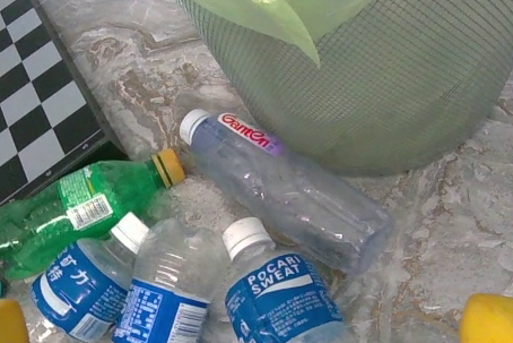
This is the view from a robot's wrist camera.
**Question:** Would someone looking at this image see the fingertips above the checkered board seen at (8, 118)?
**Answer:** Nope.

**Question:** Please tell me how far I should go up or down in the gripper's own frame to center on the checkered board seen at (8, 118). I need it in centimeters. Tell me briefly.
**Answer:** Go 8.5 centimeters down.

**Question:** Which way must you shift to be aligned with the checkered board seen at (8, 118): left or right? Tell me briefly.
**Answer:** Left, that's it.

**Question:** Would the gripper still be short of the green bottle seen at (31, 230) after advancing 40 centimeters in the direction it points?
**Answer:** nope

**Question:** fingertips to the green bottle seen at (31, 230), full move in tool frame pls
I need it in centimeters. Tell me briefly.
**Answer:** You'd move 15.9 centimeters left, 12.4 centimeters down and 20.7 centimeters forward.

